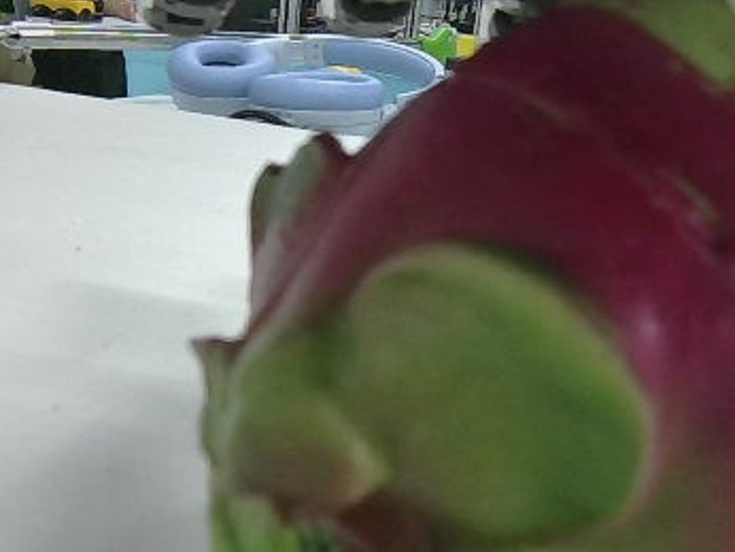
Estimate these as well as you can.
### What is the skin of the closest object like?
It is smooth and slightly shiny, with leafy scales sticking out.

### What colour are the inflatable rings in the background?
Light blue

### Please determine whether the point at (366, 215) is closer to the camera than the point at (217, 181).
Yes

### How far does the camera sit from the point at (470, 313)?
It's roughly 3.5 inches from the lens.

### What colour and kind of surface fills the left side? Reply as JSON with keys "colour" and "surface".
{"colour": "white", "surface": "flat tabletop"}

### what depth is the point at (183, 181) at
It's 17.7 inches away.

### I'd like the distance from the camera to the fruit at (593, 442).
Roughly 3.4 inches.

